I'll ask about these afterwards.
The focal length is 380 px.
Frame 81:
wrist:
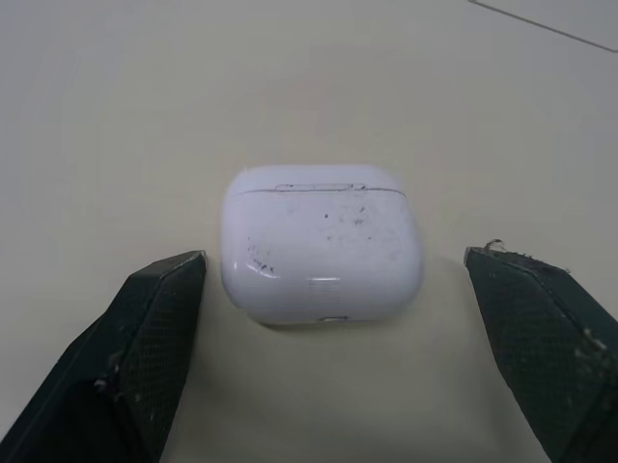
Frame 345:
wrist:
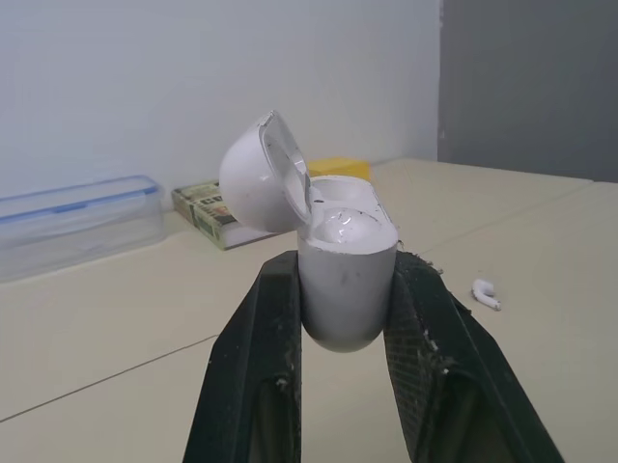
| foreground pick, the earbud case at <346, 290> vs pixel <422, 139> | The earbud case at <346, 290> |
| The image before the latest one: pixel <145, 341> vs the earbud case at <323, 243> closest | Pixel <145, 341> |
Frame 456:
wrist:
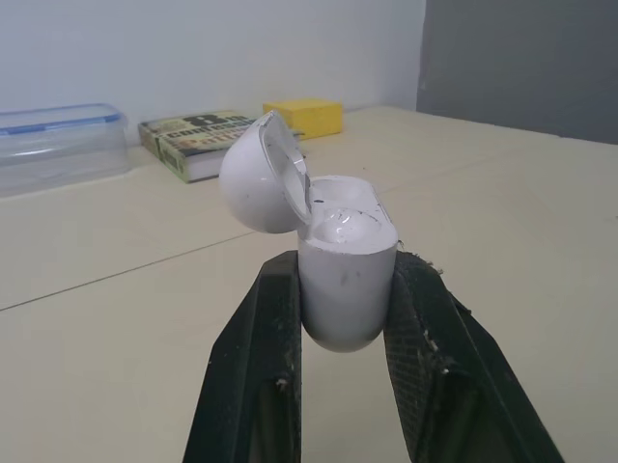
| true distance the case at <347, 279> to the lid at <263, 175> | 26 millimeters |
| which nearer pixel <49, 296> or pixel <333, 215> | Pixel <333, 215> |
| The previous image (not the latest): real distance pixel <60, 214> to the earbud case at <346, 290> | 460 millimeters |
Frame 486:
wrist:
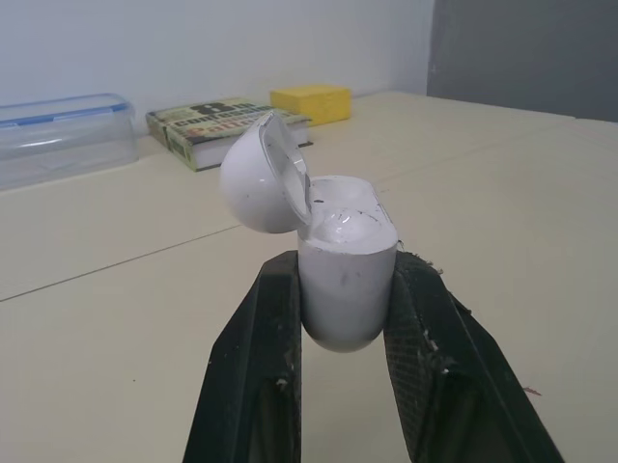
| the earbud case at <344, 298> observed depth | 76 millimeters |
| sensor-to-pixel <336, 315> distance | 78 millimeters |
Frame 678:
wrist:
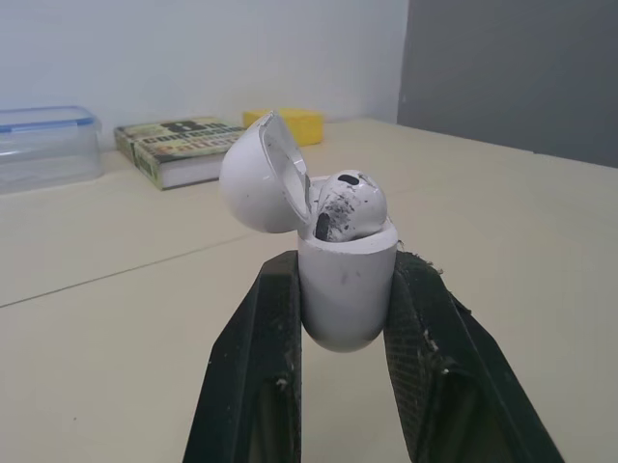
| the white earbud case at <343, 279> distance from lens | 72 millimeters |
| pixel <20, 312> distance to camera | 230 millimeters |
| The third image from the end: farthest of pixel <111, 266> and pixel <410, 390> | Pixel <111, 266> |
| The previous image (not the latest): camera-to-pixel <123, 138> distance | 462 millimeters |
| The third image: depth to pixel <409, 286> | 73 millimeters |
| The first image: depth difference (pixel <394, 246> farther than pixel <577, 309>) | 24 millimeters |
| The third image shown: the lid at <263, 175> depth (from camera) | 68 millimeters |
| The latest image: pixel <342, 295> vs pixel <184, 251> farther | Pixel <184, 251> |
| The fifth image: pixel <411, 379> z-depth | 67 millimeters |
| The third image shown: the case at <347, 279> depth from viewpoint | 73 millimeters |
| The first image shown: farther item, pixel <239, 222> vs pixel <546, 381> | Pixel <239, 222> |
